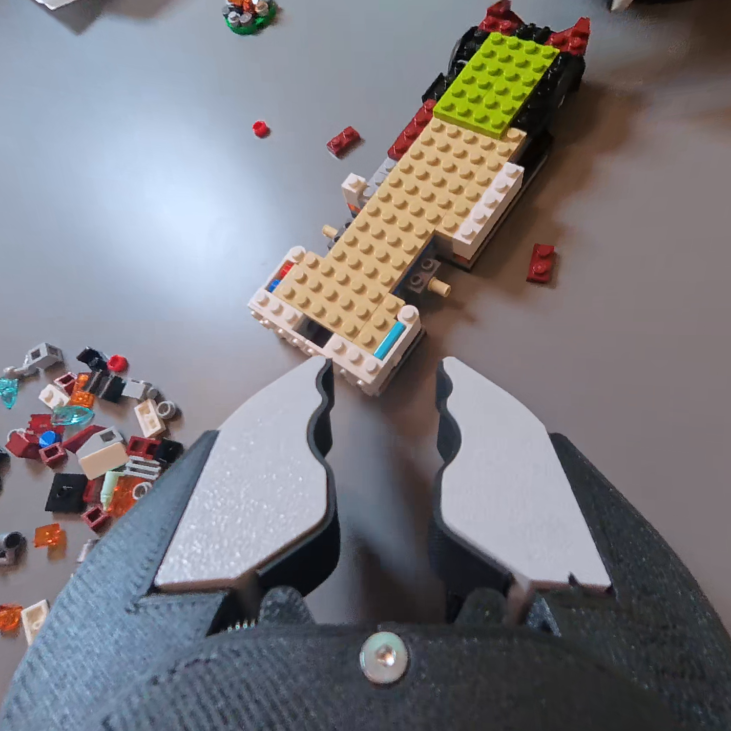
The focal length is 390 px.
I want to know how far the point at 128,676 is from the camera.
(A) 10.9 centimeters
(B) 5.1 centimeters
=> B
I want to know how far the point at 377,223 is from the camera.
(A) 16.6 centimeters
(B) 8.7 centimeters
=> A
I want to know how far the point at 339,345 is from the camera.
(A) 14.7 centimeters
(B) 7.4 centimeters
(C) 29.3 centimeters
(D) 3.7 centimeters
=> A
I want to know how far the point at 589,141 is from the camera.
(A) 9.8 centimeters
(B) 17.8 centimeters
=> B
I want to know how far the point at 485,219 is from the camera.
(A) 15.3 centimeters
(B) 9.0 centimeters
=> A
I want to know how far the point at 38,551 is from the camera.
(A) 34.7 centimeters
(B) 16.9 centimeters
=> B
